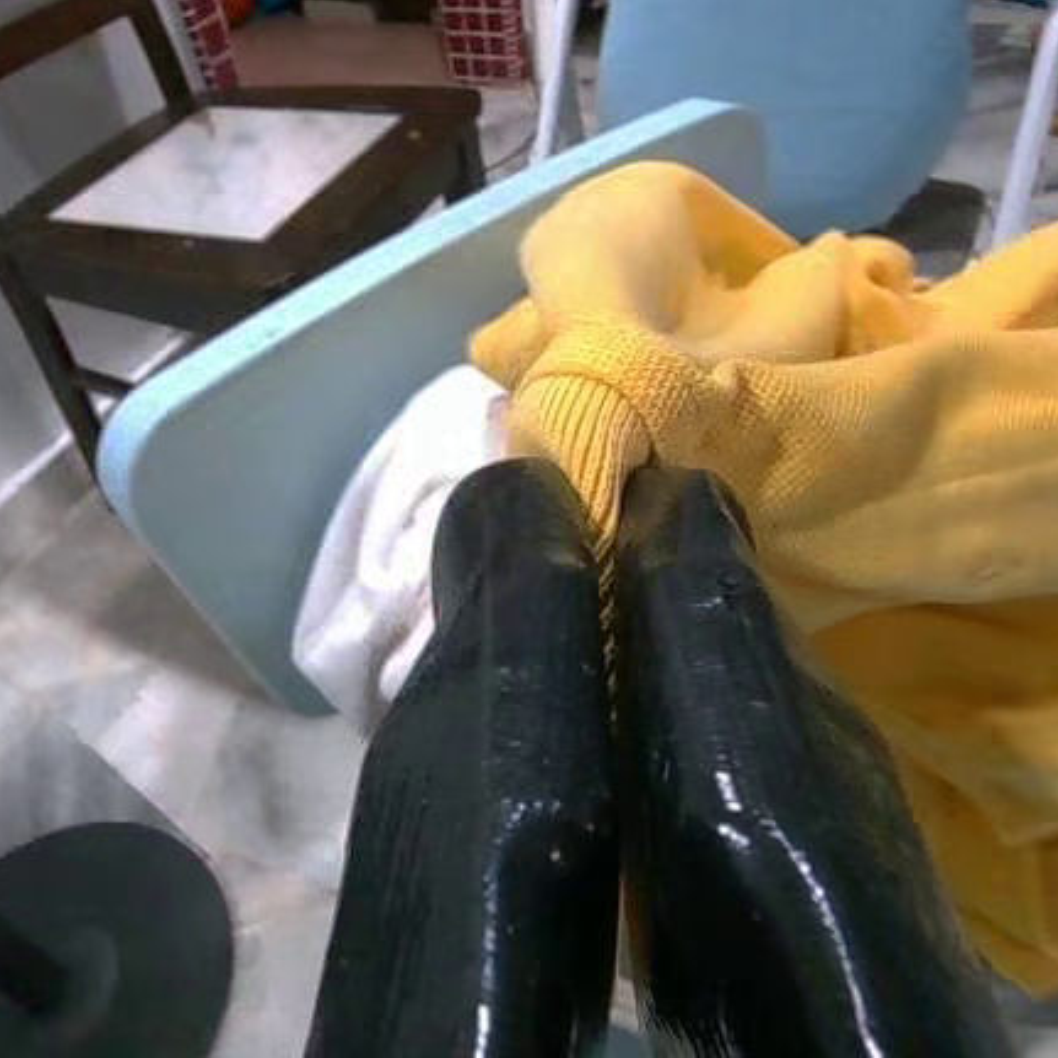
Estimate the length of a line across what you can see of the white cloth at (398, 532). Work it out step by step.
Real size ≈ 14.4 cm
Edge pixels: (332, 699), (464, 366)
Apparent size = √((464 - 332)² + (699 - 366)²) = 358 px
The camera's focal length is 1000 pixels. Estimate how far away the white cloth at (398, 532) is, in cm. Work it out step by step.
Distance = focal length × real size / apparent size = 1000 × 14.4 / 358 = 40.2 cm
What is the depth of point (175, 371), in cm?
39.3
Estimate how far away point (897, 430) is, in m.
0.15
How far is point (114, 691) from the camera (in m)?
1.05
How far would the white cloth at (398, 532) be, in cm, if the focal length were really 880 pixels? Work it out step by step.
Distance = focal length × real size / apparent size = 880 × 14.4 / 358 = 35.4 cm
